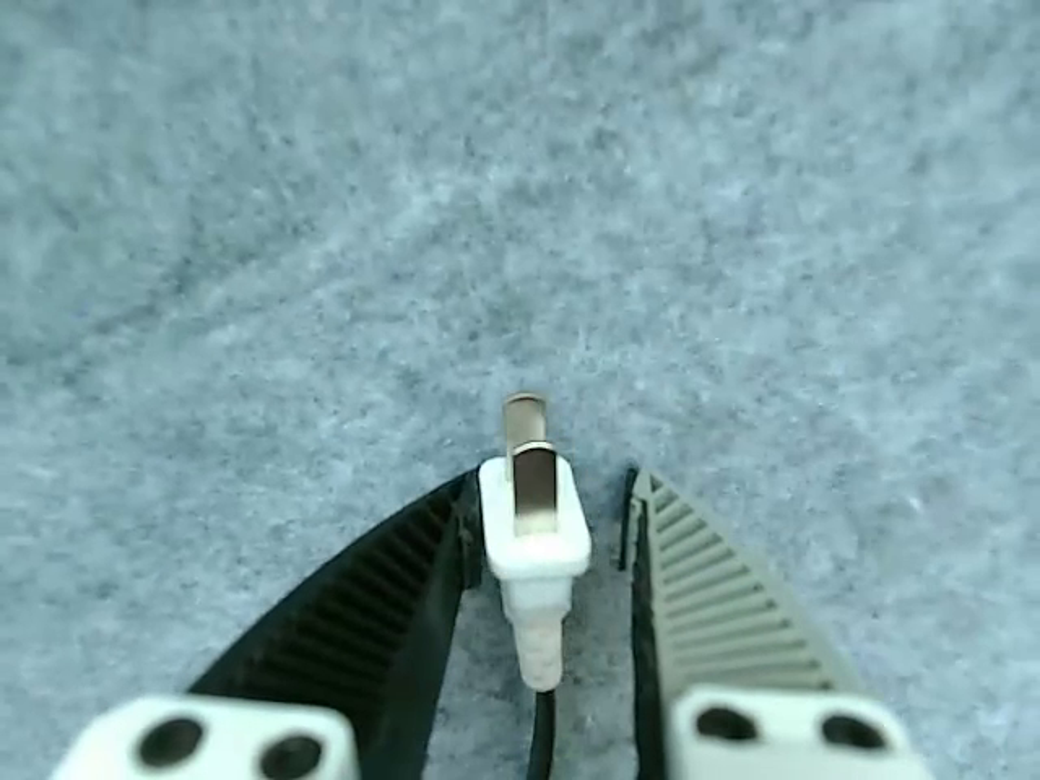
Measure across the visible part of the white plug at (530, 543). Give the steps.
Physical size ≈ 1.5 cm
Edges: (488, 555), (587, 527)
Apparent size = √((587 − 488)² + (555 − 527)²) = 103 px
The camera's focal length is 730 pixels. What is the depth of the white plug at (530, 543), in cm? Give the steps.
Depth = focal length × physical size / apparent size = 730 × 1.5 / 103 = 10.6 cm
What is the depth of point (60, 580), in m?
0.125
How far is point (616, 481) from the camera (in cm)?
12.0
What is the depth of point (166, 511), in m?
0.119
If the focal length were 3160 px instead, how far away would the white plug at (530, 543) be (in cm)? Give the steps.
Depth = focal length × physical size / apparent size = 3160 × 1.5 / 103 = 46.0 cm
